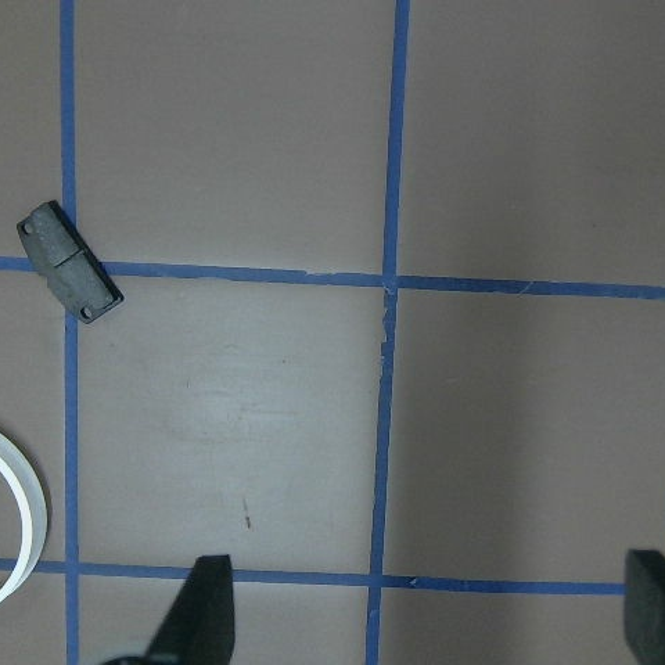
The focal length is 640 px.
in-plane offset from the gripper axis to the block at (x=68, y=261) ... 24.0 cm left / 7.6 cm up
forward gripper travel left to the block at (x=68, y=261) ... 32.0 cm
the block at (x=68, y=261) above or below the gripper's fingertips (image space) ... above
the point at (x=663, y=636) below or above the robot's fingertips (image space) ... below
